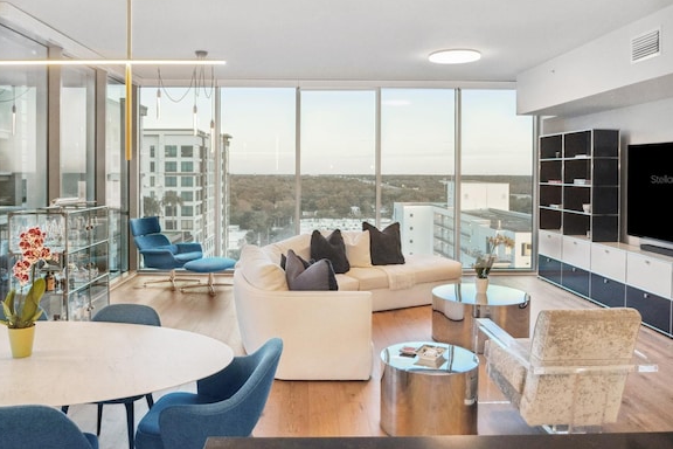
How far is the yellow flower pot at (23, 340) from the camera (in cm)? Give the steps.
Endpoints: (21, 327), (21, 358)
True size ~ 12.9 cm
Size in the image = 358 - 327 = 31 px
Focal length ~ 540 px
Depth = focal length * true size / size in the image = 540 * 12.9 / 31 = 224.7 cm
